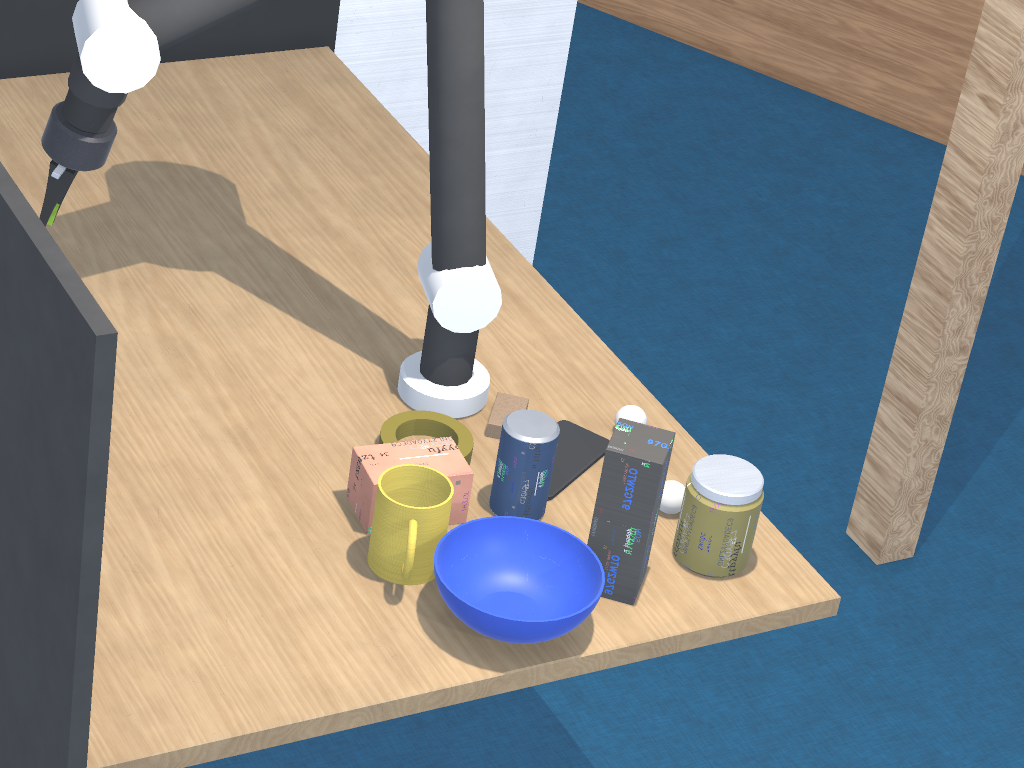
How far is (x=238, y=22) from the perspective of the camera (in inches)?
154.08

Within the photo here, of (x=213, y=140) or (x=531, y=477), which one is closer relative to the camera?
(x=531, y=477)

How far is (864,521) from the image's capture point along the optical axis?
4.497 meters

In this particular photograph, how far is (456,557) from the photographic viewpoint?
2.914 m

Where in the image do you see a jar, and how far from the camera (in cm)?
(719, 516), 295.8 cm

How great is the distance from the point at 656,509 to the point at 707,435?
185.4cm

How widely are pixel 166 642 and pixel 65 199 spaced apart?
3.065ft

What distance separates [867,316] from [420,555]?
2.455 meters

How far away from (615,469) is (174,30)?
2.197 feet

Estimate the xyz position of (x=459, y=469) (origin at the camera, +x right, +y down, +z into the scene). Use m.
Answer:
(-0.060, 0.097, 2.994)

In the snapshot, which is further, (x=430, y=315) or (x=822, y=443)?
(x=822, y=443)

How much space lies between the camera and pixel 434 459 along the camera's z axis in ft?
9.855

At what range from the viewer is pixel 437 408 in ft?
10.474

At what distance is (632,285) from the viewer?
516.6 centimetres

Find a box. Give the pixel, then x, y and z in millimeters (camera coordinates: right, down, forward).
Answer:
[629, 505], at (129, 133, 2877)

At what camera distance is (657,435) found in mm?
2884

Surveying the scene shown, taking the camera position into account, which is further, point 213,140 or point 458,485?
point 213,140

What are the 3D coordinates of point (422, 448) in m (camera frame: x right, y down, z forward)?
(-0.103, 0.074, 3.019)

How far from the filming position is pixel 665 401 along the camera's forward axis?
4829 mm
